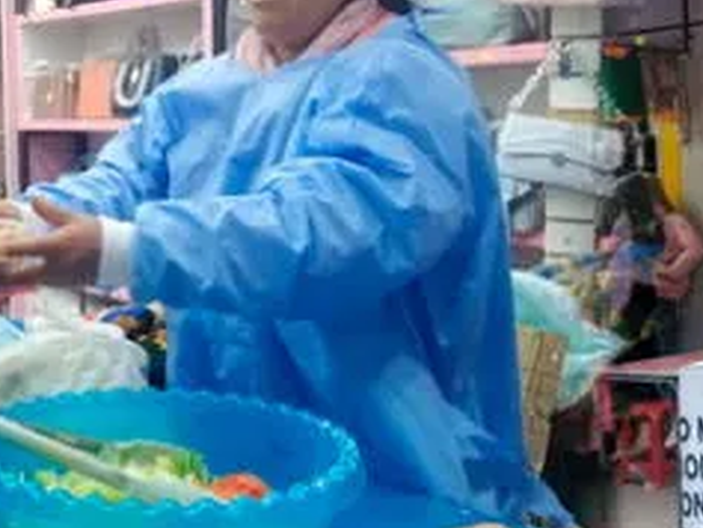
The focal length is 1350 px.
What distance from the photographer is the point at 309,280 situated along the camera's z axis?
4.49ft

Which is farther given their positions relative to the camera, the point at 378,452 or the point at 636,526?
the point at 636,526

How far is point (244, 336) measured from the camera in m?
1.64

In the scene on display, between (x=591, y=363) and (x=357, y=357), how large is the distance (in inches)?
55.1

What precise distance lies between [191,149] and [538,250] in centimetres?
344

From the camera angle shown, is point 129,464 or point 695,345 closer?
point 129,464

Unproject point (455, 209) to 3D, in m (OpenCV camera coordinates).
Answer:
(0.11, -0.06, 1.48)

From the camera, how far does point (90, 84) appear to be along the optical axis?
21.7 feet

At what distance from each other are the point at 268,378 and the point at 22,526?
1.57 ft

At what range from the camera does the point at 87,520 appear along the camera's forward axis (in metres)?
1.13

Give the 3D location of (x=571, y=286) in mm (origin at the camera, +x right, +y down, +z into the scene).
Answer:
(834, 84, 5081)

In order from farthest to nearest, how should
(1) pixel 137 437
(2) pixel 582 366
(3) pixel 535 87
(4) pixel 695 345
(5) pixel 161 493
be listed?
(4) pixel 695 345
(3) pixel 535 87
(2) pixel 582 366
(1) pixel 137 437
(5) pixel 161 493

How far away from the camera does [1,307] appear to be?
11.8 ft

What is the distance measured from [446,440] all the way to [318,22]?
1.86 feet

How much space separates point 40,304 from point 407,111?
1.90 metres

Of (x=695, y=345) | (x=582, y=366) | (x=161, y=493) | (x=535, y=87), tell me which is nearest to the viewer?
(x=161, y=493)

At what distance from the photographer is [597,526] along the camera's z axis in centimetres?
296

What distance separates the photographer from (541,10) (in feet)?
15.6

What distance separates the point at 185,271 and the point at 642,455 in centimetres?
507

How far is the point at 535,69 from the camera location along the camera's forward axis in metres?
4.91

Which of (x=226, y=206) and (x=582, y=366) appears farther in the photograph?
(x=582, y=366)

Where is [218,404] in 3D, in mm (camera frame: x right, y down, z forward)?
(-144, 153, 1502)

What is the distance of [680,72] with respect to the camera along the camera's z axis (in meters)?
6.21
